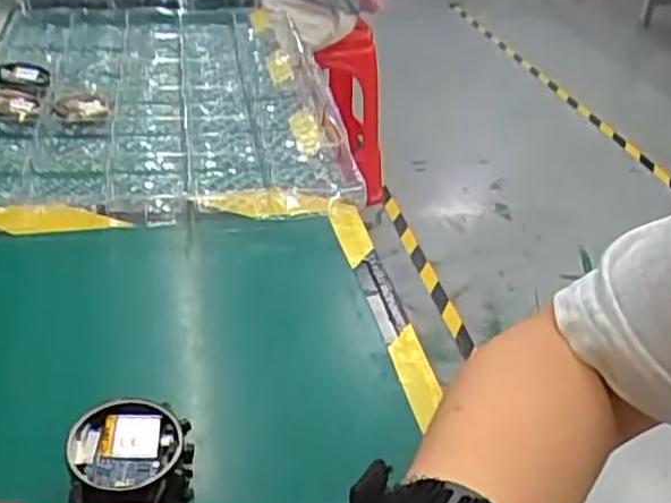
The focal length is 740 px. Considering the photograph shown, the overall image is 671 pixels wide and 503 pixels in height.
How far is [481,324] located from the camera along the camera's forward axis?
66.31 inches

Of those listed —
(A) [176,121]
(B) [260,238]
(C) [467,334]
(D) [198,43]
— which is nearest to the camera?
(B) [260,238]

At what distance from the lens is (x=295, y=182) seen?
0.553m

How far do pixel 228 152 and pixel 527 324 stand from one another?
0.325 metres

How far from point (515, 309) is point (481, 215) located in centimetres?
40.7

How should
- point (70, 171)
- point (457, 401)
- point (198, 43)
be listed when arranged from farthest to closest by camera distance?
point (198, 43) → point (70, 171) → point (457, 401)

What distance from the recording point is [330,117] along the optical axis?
2.112 feet

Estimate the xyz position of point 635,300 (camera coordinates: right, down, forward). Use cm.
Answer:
(12.5, 2.1, 31.7)

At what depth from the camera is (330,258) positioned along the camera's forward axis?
49.9 centimetres

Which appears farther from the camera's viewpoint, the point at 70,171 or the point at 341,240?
the point at 70,171

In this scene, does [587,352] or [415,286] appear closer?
[587,352]

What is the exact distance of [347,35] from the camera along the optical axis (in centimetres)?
177.1

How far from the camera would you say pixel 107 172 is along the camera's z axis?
0.552 m

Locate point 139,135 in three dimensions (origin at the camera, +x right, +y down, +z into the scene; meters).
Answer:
(-0.162, -0.096, 0.616)

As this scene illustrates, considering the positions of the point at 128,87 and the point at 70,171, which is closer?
the point at 70,171

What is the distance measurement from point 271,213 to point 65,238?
139mm

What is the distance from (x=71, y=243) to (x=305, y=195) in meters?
0.163

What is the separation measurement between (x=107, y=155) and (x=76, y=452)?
1.096 feet

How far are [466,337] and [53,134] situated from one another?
45.58 inches

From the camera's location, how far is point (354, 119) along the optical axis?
207.2cm

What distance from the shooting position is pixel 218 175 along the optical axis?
0.568 meters

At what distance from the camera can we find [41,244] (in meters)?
0.480

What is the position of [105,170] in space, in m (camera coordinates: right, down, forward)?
(-0.172, -0.061, 0.554)
